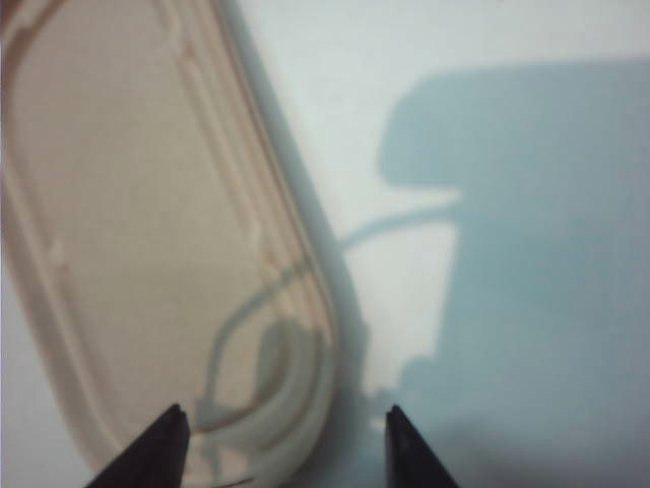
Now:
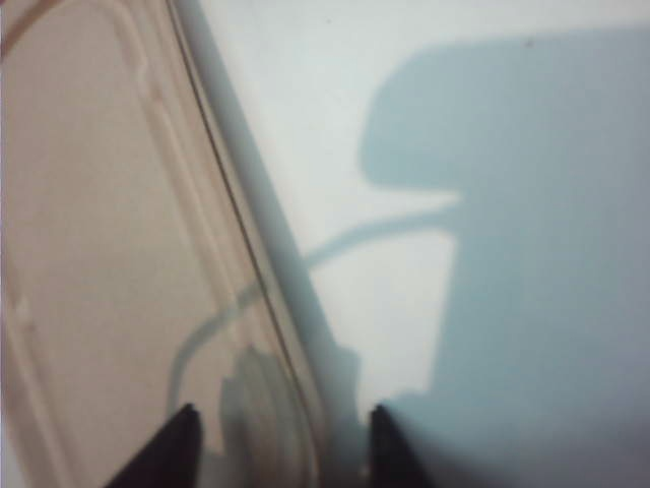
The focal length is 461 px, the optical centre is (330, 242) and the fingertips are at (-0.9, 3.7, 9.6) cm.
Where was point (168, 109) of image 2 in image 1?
[200, 65]
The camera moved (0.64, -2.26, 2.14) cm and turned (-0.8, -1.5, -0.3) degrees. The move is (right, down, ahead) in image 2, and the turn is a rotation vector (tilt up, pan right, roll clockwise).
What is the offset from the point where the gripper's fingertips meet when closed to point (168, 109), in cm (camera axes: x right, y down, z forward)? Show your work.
In image 1: (200, 65)
Lens distortion: small
Corrected for the turn = (200, 65) rotated by (0.8, 1.5, 0.3) degrees = (213, 58)
Disparity in y = 58 - 109 = -51 px
Pixels from centre = 58 - 242 = -184 px
Depth = (focal length * move down - pixels from centre * move ahead) / disparity = (461 * (-2.26) - (-184) * 2.14) / (-51) = (-1041.86 - (-393.76)) / (-51) = -648.1 / (-51) = 12.7 cm
Right of the camera = (x - centre x) * depth / focal length = (168 - 330) * 12.7 / 461 = -4.5 cm
Down from the camera = (y - centre y) * depth / focal length = (109 - 242) * 12.7 / 461 = -3.7 cm
Offset = (right, down, depth) - fingertips = (-4.5, -3.7, 12.7) - (-0.9, 3.7, 9.6) = (-3.6, -7.4, 3.1) cm
Between the fingers? no
